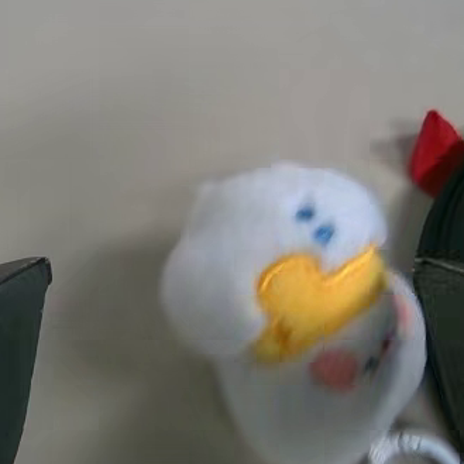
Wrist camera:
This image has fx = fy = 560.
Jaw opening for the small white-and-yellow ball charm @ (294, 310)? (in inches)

1.8 inches

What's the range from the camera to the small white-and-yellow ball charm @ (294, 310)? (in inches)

4.4 inches

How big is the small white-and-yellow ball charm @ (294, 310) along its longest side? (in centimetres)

6.8 centimetres

